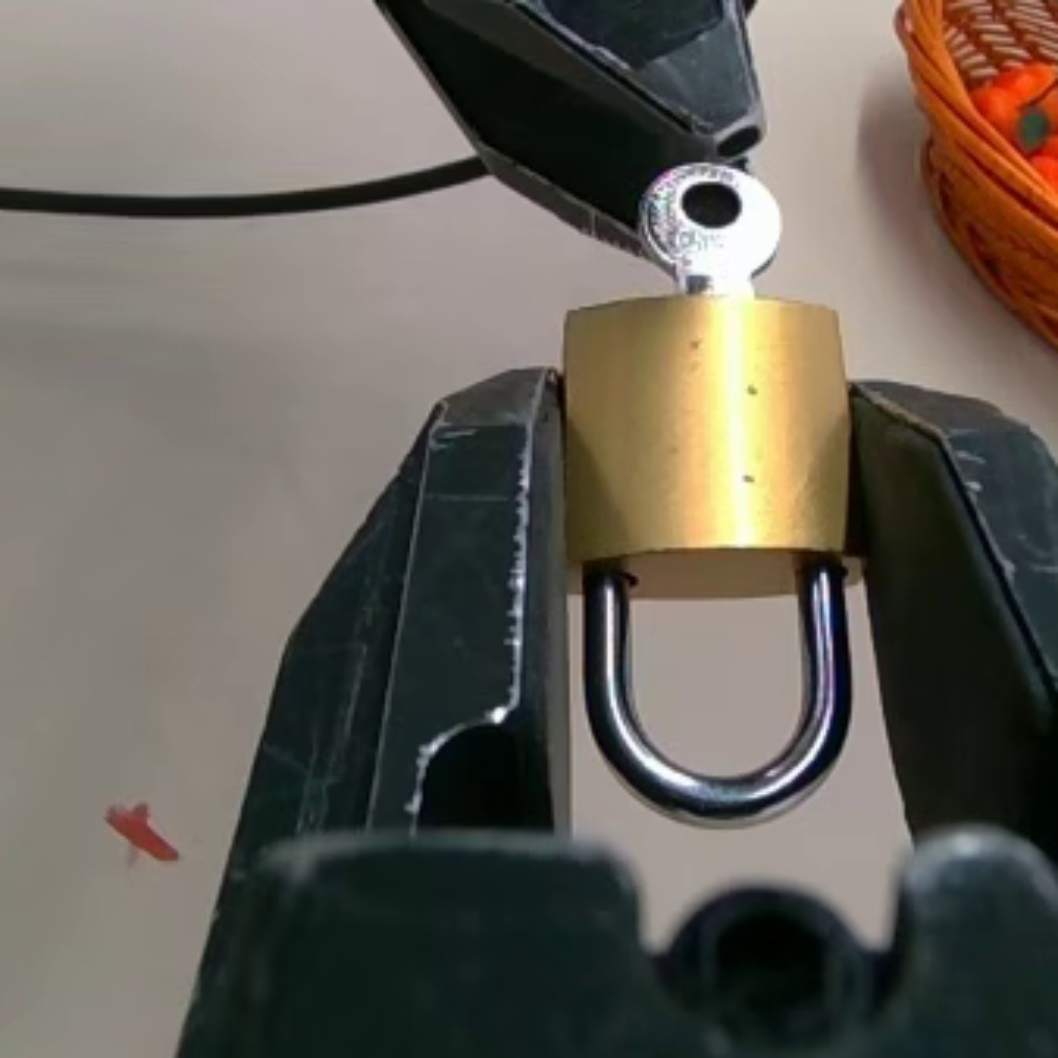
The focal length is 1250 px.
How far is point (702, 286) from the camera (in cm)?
10.4
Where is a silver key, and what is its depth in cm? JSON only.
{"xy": [708, 217], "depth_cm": 10.7}
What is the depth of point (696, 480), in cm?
9.5
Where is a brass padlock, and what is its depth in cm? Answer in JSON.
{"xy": [708, 405], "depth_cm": 9.8}
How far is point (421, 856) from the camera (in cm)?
5.9
